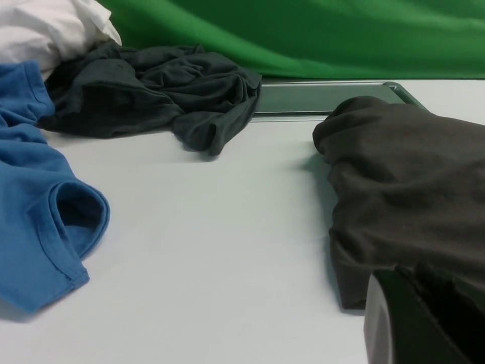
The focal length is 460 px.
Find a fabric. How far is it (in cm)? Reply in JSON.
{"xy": [124, 91], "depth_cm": 47.4}
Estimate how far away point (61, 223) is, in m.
0.34
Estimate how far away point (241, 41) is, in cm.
62.1
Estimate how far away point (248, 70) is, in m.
0.59
